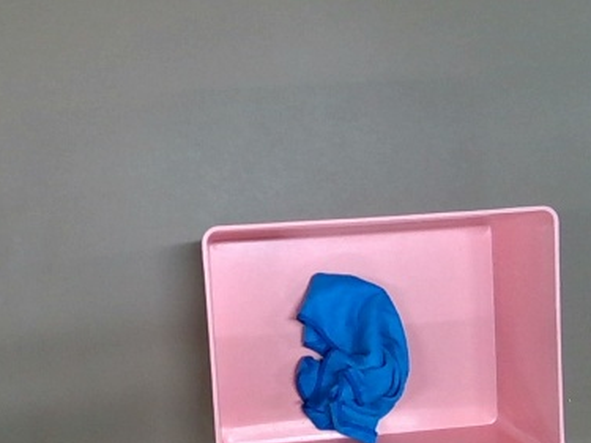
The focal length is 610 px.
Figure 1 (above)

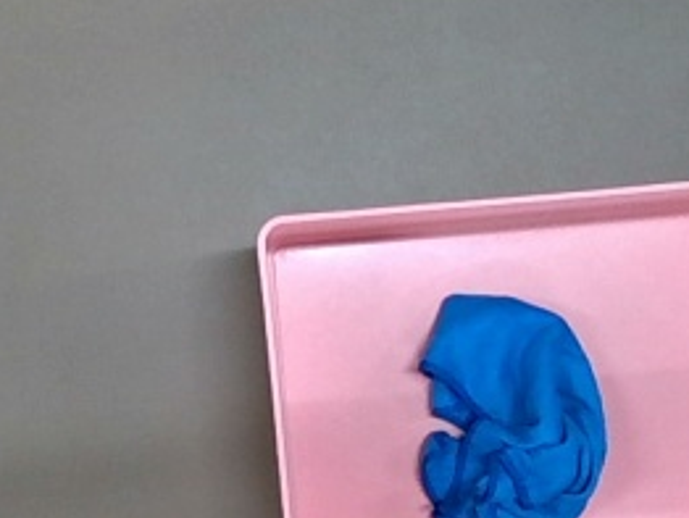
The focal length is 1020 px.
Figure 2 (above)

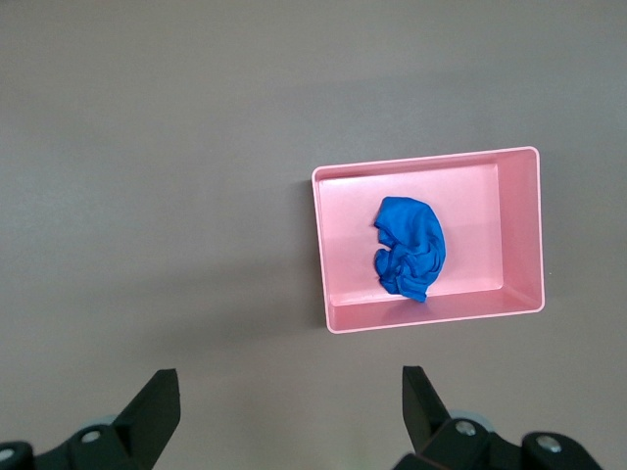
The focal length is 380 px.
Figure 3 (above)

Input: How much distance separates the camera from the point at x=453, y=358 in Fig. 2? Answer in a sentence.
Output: The photo places the point at x=453, y=358 in Fig. 2 at a depth of 635 mm.
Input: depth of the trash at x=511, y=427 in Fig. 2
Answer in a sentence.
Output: The distance between the lens and the trash at x=511, y=427 in Fig. 2 is 626 mm.
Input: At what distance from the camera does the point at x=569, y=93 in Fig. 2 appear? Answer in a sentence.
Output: The z-distance from the camera to the point at x=569, y=93 in Fig. 2 is 661 mm.
